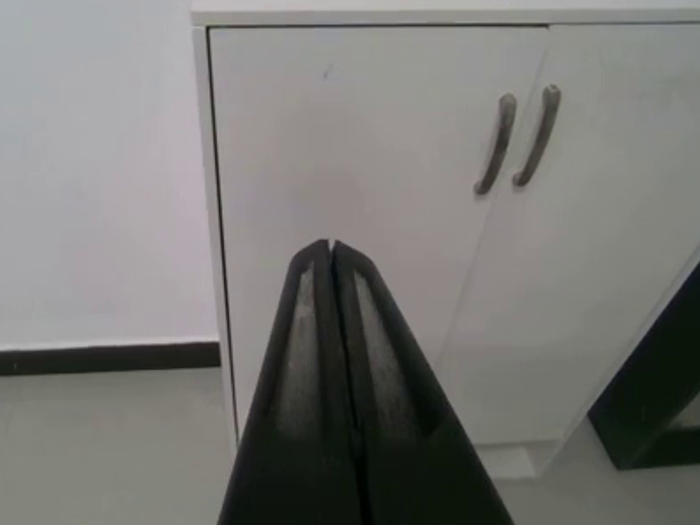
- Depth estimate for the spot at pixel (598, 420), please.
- Estimated at 107.6 cm.
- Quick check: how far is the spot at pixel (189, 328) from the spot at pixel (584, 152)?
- Approximately 72.1 cm.
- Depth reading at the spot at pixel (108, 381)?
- The depth is 103.2 cm.
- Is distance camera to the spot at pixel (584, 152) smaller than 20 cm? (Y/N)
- N
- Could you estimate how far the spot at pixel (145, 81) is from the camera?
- It's roughly 69.2 cm from the lens.
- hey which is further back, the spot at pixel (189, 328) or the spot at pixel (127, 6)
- The spot at pixel (189, 328) is further away.
